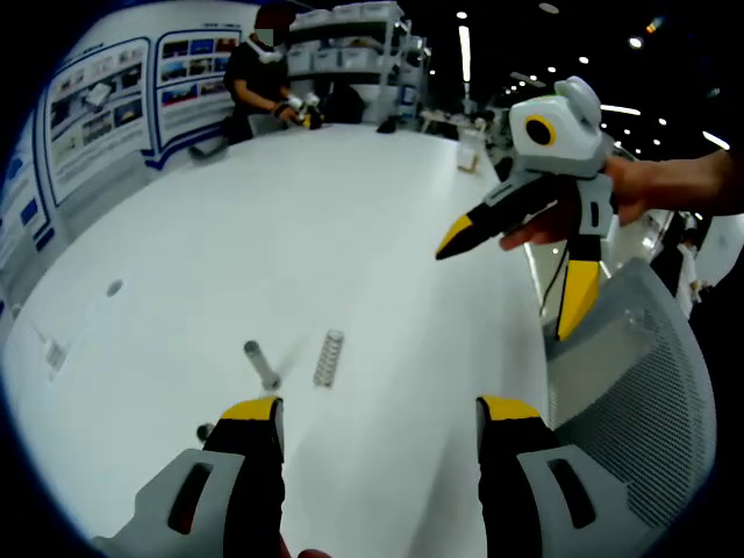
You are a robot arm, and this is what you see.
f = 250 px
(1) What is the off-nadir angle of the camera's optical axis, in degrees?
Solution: 48 deg
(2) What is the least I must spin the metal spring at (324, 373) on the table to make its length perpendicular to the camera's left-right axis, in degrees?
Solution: 6 deg
